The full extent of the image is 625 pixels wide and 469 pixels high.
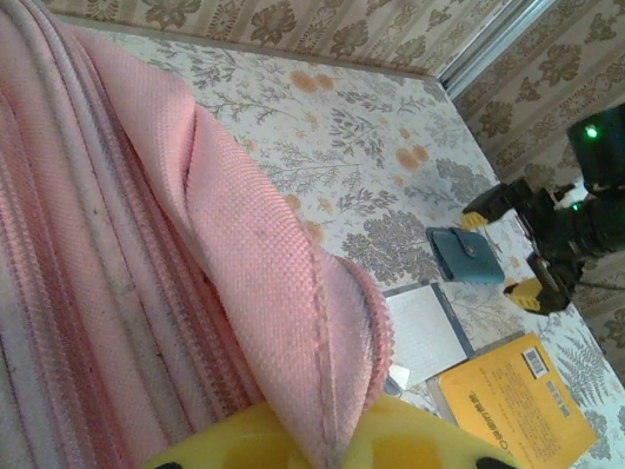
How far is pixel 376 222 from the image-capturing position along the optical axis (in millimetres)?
556

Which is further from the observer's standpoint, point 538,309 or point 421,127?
point 421,127

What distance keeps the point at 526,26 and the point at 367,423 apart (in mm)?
888

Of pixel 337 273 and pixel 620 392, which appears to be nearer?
pixel 337 273

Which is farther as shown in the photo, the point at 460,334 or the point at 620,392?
the point at 620,392

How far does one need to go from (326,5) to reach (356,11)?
5.3 cm

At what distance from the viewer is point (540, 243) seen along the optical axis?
0.470 meters

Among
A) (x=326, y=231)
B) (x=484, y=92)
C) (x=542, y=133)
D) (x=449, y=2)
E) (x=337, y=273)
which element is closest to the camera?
(x=337, y=273)

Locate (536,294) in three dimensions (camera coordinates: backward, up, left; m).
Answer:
(-0.512, -0.067, -0.253)

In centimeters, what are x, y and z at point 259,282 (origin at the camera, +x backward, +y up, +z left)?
(-7.8, -0.8, 0.9)

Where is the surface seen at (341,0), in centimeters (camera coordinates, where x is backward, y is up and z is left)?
(-62.8, 31.9, -4.0)

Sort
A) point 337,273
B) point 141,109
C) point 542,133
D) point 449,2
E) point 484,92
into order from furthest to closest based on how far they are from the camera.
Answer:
1. point 484,92
2. point 542,133
3. point 449,2
4. point 141,109
5. point 337,273

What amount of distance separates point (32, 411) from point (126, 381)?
0.022m

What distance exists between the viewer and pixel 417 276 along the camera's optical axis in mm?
546

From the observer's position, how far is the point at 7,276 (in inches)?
4.14

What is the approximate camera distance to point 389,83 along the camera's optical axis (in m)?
0.746

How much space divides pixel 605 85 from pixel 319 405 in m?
0.823

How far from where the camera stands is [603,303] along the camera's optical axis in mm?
736

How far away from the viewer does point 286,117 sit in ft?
1.866

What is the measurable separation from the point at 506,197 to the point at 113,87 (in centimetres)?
45.6

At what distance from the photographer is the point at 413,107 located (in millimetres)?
748

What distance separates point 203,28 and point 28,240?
54.0 centimetres

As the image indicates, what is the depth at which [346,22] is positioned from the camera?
669 mm
